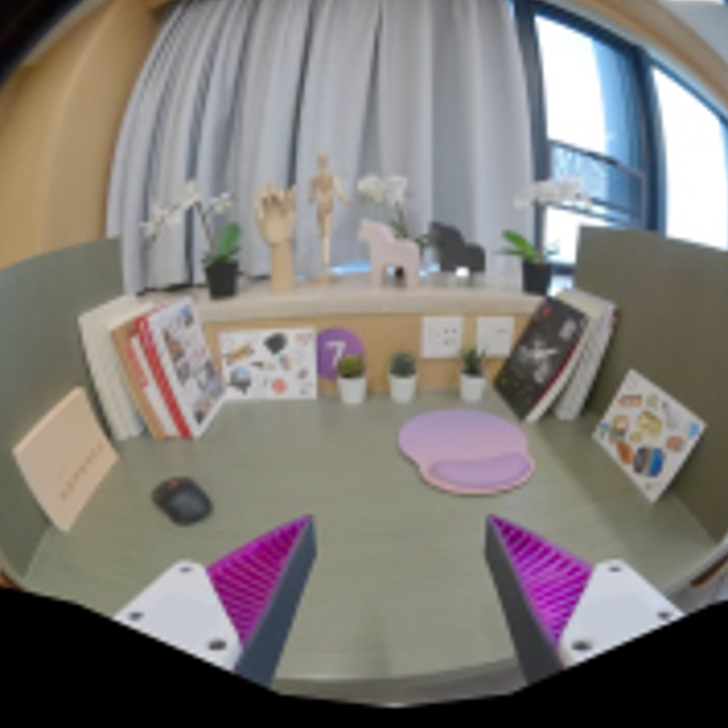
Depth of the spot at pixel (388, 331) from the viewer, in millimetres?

749 mm

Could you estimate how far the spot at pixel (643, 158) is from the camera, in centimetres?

97.4 cm

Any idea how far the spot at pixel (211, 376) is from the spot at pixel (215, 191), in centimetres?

62.1 cm

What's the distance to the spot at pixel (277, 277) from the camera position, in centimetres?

75.7 cm

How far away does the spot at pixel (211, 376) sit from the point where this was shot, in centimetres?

72.6 cm

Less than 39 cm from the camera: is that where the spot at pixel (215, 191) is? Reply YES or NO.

NO

